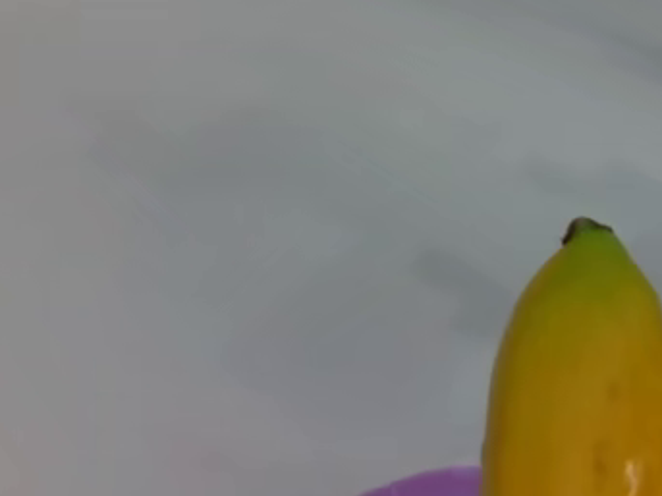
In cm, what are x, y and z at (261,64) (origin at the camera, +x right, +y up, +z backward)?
(-3.2, 8.5, -53.7)

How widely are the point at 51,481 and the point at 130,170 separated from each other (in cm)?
15.2

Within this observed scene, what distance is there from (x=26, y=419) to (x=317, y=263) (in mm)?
119

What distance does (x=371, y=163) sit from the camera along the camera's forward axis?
0.483 m

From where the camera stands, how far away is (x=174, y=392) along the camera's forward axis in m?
0.408

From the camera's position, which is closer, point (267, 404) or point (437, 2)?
point (267, 404)

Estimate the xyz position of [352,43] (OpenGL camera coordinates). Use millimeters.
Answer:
(10, 95, -543)

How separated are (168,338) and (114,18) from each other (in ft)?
0.704

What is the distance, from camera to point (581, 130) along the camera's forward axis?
48.5 centimetres

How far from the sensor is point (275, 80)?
20.80 inches

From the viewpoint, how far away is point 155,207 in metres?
0.476

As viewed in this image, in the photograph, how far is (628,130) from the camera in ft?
1.583

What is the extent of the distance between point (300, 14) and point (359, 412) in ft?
0.785

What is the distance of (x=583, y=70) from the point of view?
51.3cm

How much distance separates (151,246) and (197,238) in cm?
1.8

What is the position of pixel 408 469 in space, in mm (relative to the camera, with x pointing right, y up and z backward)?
(25, -71, -379)

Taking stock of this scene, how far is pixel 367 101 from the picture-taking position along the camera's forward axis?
512mm

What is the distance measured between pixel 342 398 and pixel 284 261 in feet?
0.227

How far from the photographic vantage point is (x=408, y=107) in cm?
50.7

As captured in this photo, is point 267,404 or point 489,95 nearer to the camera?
point 267,404

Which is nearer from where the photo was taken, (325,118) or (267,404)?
(267,404)
